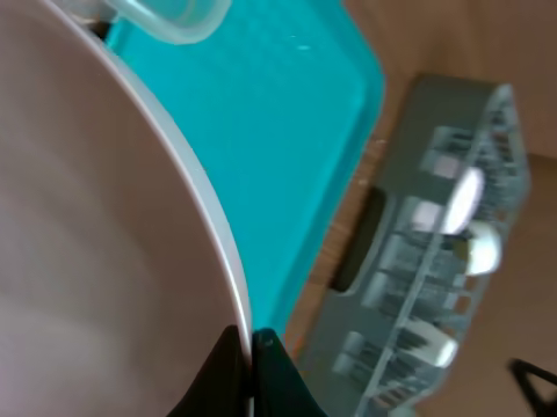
pixel (x=449, y=210) distance to camera (cm) ... 47.0
pixel (x=465, y=314) distance to camera (cm) ... 84.8
pixel (x=545, y=233) distance to camera (cm) ... 100.8
pixel (x=385, y=235) distance to camera (cm) ... 49.9
pixel (x=178, y=57) distance to camera (cm) ... 24.1
pixel (x=279, y=228) distance to camera (cm) ... 38.6
pixel (x=199, y=64) distance from lens (cm) ... 25.4
